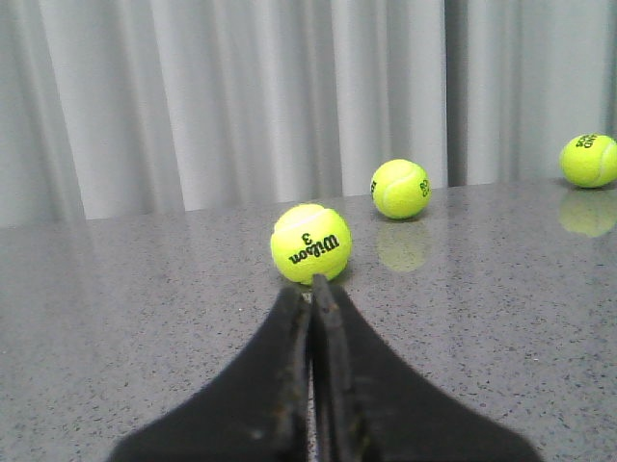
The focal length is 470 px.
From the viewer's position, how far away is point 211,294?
0.401 metres

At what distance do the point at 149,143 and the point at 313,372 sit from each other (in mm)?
609

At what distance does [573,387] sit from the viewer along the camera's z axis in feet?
0.812

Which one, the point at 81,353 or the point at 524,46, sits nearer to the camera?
the point at 81,353

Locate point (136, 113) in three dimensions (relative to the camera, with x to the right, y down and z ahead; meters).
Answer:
(-0.238, -0.133, 0.655)

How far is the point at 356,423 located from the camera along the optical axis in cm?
6.8

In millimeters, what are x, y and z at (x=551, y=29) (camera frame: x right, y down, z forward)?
(314, -234, 617)

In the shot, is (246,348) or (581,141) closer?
(246,348)

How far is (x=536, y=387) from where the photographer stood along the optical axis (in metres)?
0.250

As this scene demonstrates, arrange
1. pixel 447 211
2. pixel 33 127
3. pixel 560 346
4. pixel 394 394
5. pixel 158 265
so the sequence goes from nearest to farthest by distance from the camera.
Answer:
pixel 394 394 → pixel 560 346 → pixel 158 265 → pixel 447 211 → pixel 33 127

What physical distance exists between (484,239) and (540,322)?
15.6cm

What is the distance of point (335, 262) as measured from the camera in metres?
0.377

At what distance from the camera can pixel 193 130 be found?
64.4 centimetres

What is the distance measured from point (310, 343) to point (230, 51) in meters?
0.578

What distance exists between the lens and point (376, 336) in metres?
0.092

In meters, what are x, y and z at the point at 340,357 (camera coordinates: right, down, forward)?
(0.006, 0.026, 0.083)

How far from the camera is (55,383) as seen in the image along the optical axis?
30.1 centimetres

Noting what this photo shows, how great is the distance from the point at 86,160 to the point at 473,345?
55.7 cm

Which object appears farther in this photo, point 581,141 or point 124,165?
point 124,165

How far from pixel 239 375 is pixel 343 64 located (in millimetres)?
584

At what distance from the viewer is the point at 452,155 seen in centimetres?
66.7

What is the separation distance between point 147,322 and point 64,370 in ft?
0.213

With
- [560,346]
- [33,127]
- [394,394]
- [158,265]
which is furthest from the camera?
[33,127]
